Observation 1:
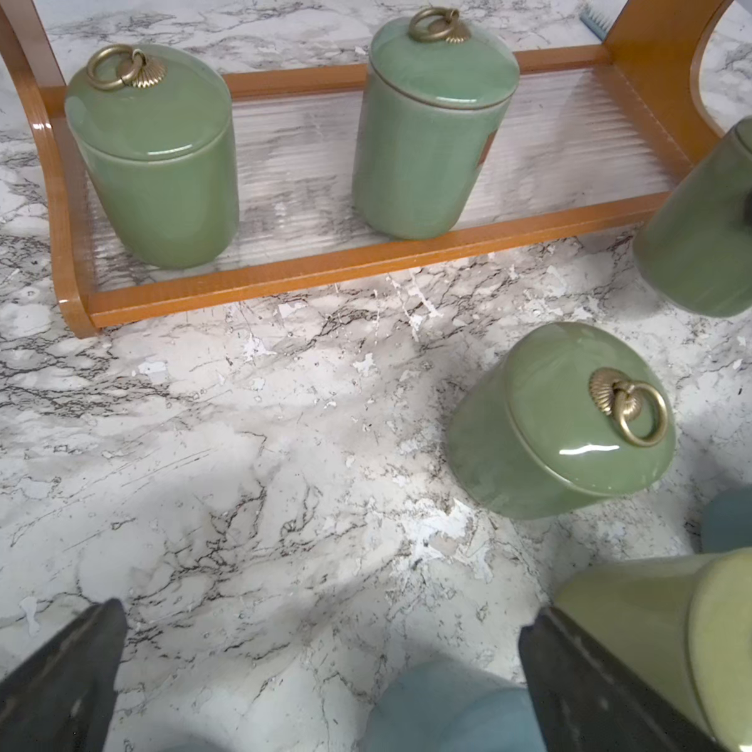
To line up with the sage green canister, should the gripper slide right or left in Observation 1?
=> Right.
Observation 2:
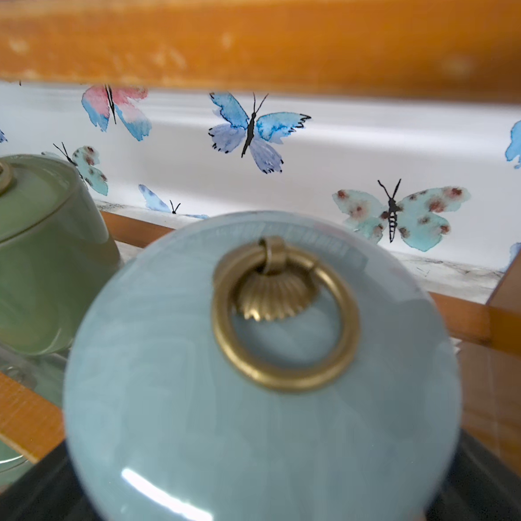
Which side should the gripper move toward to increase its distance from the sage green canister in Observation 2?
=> Right.
